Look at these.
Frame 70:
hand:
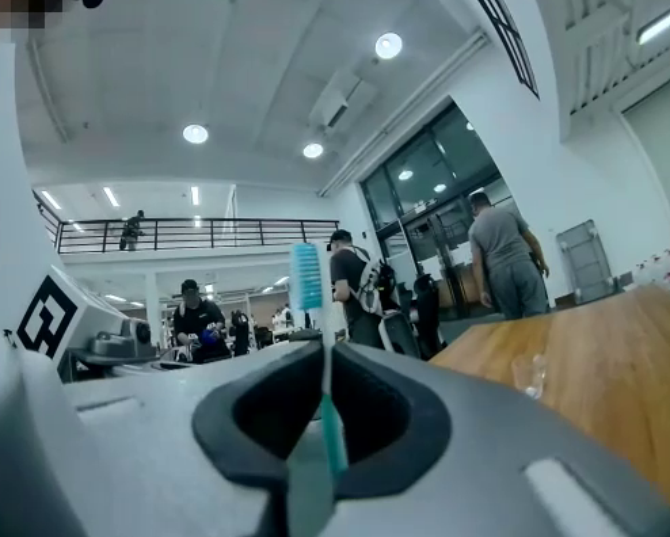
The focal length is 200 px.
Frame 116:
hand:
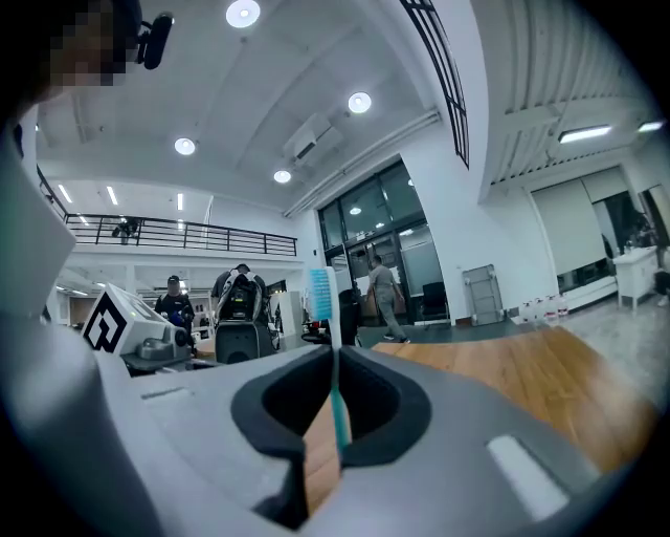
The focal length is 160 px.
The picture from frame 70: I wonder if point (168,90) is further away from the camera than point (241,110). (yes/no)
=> No.
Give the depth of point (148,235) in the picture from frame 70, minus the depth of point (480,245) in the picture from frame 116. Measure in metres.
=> 1.42 m.
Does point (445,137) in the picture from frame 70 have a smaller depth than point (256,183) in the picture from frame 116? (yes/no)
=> Yes.
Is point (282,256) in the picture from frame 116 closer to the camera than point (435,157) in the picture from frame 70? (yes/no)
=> No.
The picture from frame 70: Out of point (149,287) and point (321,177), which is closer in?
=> Point (149,287).
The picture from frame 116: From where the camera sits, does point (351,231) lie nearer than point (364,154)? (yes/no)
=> No.
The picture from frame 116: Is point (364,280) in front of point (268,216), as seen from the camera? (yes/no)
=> Yes.
